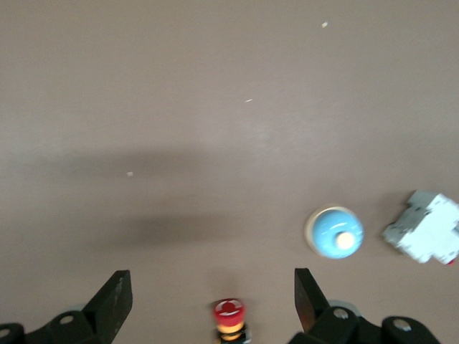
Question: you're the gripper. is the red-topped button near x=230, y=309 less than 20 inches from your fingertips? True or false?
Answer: True

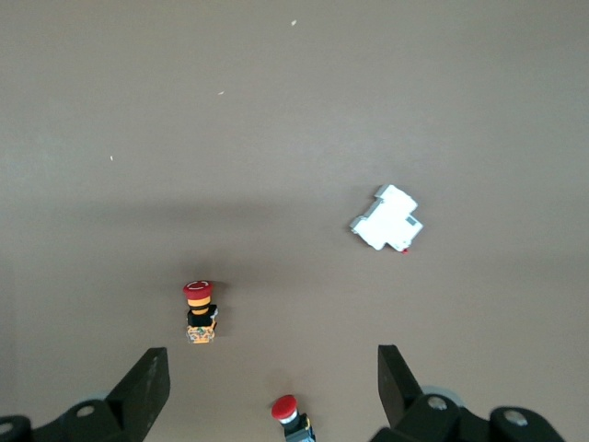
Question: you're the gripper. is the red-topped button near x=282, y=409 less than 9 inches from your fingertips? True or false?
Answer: False

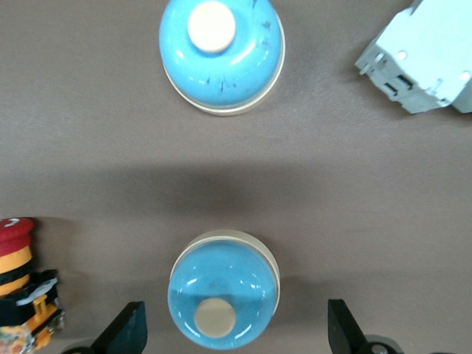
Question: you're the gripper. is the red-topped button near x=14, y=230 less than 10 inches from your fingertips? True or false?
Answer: True

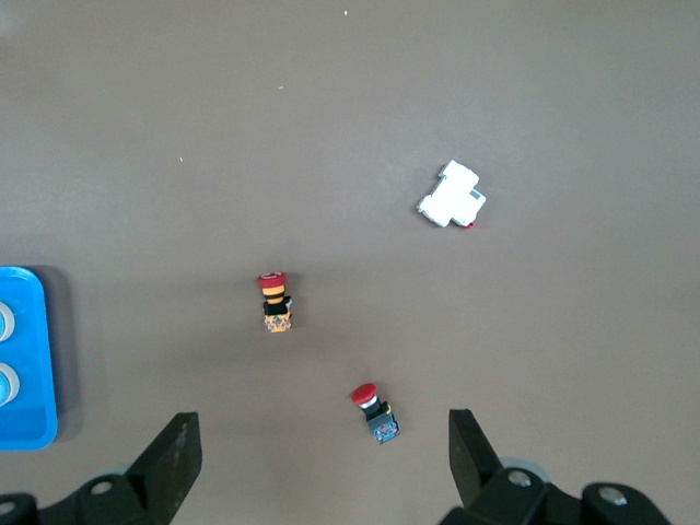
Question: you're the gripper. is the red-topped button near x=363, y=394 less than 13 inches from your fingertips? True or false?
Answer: False

